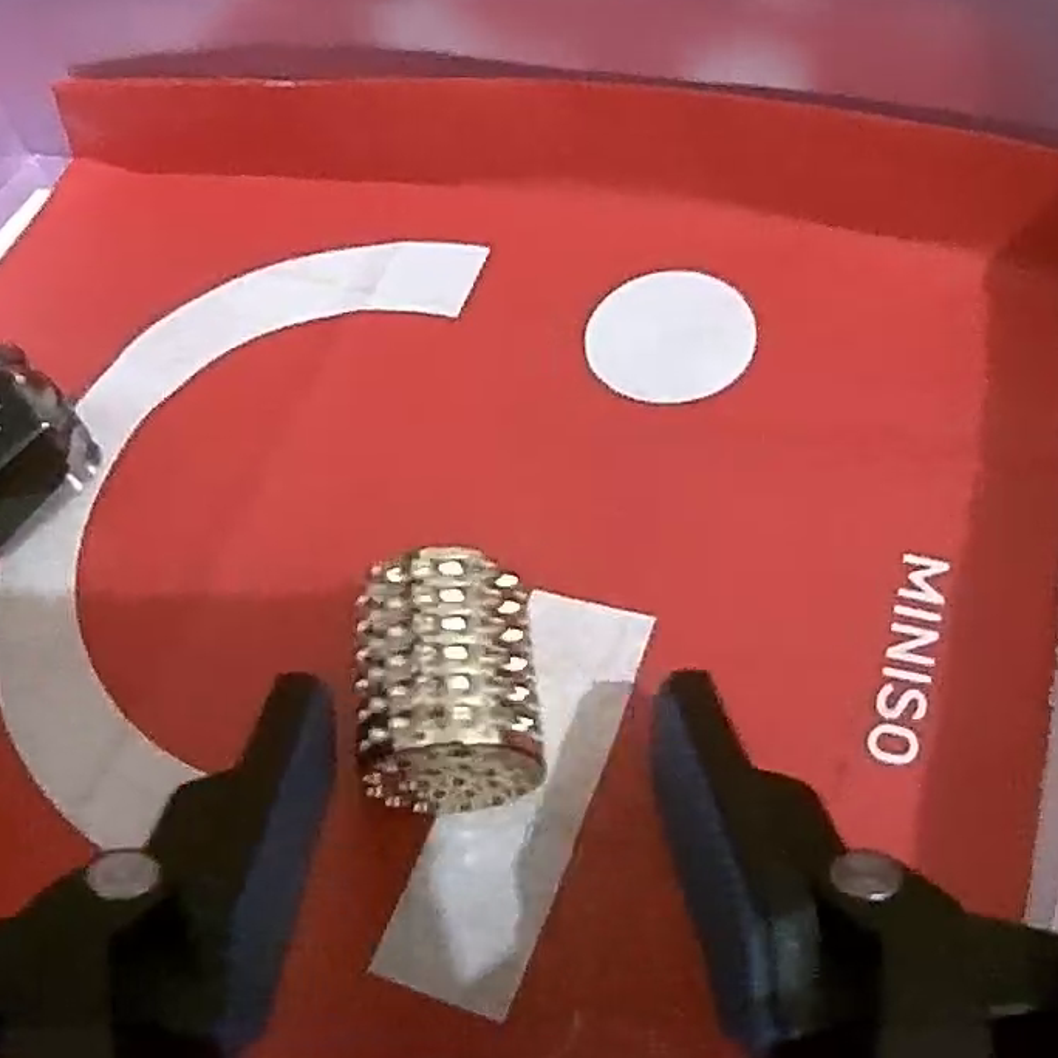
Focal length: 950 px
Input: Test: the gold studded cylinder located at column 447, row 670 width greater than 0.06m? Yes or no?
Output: No.
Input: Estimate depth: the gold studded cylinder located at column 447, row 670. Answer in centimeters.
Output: Roughly 12.6cm.
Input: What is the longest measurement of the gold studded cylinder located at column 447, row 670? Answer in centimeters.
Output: It measures roughly 3.9cm.
